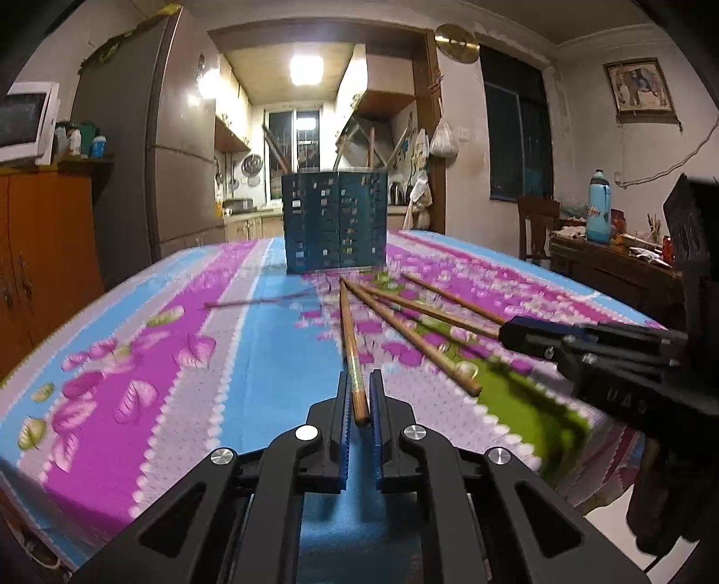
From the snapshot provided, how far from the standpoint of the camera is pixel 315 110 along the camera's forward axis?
308.9 cm

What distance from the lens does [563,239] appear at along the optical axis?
89.0cm

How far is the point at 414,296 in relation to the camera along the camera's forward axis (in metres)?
0.283

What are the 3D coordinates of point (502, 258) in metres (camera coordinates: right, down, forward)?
(0.278, -0.092, 0.478)

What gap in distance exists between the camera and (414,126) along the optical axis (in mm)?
1696

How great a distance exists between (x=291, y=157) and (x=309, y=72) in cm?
133.2

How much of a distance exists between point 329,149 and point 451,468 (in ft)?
12.845

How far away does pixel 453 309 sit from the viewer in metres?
0.250

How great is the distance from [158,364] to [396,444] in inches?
7.10

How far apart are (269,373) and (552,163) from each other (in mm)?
2633

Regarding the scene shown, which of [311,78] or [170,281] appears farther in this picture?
[311,78]

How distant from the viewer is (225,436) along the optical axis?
0.111 m

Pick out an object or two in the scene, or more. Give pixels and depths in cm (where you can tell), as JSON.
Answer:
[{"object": "cluttered side table", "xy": [620, 261]}, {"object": "thin dark twig", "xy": [256, 301], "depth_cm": 27.8}, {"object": "chair", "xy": [537, 225], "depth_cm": 169.3}, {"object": "dark blue slotted utensil holder", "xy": [335, 223], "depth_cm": 35.3}, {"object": "flowered tablecloth", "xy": [135, 360], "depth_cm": 16.4}]

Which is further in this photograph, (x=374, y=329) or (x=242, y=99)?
(x=242, y=99)

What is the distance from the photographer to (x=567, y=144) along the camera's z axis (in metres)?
1.562

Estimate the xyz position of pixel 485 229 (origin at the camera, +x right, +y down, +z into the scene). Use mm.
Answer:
(858, -513, 1679)

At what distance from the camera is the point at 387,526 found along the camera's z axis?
0.074 meters

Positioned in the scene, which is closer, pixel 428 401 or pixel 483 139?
pixel 428 401
